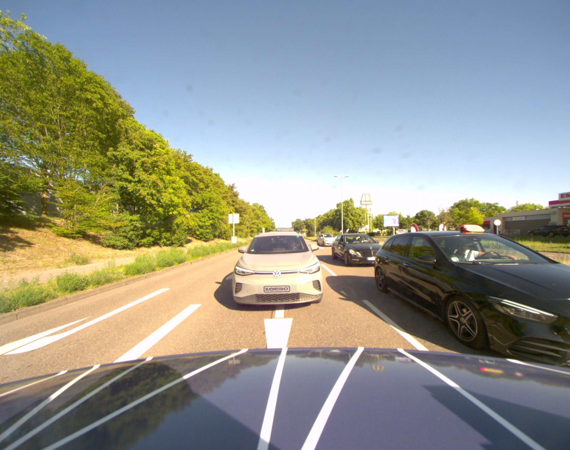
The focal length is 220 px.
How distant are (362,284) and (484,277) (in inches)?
163

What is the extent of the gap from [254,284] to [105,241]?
14.3 meters

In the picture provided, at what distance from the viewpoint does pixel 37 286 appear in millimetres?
6486

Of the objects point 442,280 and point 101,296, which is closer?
point 442,280

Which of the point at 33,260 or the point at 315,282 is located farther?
the point at 33,260

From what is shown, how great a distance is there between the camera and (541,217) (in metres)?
36.8

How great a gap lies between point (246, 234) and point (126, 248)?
44.7 meters

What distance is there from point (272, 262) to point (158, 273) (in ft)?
23.1

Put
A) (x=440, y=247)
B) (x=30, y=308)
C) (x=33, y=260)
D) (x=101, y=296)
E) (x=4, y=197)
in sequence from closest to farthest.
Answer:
1. (x=440, y=247)
2. (x=30, y=308)
3. (x=101, y=296)
4. (x=33, y=260)
5. (x=4, y=197)

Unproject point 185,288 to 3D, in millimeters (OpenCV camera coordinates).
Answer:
(-3318, 2098, 7375)

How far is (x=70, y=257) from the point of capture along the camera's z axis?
1111 cm

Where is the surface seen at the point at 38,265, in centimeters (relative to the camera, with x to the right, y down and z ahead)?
(-1037, 173, 939)

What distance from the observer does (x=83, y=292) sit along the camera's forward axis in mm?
6251

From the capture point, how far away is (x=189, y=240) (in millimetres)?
26459

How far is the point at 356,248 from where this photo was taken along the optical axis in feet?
33.1

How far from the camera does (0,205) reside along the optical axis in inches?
399

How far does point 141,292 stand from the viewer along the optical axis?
22.9 ft

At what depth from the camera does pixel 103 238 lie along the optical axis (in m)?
14.0

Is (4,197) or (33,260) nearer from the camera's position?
(33,260)

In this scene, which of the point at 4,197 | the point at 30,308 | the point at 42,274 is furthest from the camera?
the point at 4,197

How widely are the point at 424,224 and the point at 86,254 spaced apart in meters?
73.5

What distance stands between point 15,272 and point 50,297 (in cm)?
480

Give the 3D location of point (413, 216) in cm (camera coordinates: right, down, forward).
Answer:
(3647, -222, 6385)
